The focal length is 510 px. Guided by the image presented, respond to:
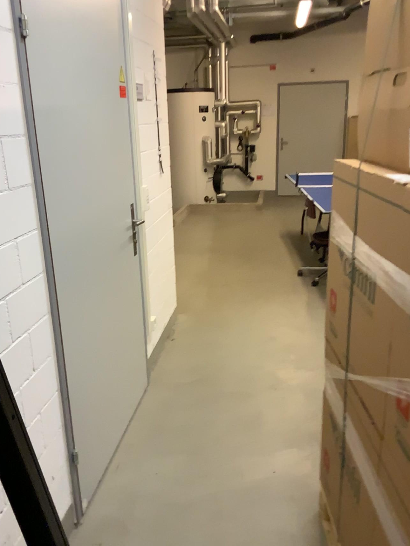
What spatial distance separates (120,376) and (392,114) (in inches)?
66.5

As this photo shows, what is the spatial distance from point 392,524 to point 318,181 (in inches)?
155

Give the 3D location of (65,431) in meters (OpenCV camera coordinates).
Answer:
(-0.50, 0.56, 1.79)

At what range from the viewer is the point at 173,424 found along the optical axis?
2597 millimetres

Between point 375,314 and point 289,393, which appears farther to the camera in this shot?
point 289,393

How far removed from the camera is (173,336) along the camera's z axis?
11.9 feet

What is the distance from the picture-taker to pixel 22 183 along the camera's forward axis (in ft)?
4.97

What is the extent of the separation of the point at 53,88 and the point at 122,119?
727 mm

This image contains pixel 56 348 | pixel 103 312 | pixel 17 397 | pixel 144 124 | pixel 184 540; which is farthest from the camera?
pixel 144 124

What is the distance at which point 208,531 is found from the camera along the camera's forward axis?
1.93m

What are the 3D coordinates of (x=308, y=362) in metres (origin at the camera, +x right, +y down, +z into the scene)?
(0.65, 0.56, 3.18)

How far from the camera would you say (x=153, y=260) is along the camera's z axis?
122 inches

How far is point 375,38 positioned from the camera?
1.40 meters

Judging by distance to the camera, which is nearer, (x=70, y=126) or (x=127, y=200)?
(x=70, y=126)

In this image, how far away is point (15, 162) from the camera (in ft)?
4.82

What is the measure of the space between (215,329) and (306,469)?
1.59 m

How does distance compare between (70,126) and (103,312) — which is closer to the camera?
(70,126)

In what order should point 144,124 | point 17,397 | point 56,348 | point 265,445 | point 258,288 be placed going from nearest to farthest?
point 17,397 < point 56,348 < point 265,445 < point 144,124 < point 258,288

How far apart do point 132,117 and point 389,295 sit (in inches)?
72.7

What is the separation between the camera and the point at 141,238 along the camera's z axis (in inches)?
107

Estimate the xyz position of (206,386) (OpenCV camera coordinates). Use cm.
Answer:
(1, 66, 295)

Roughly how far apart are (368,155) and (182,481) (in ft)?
5.12

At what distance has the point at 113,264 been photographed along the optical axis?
227 cm
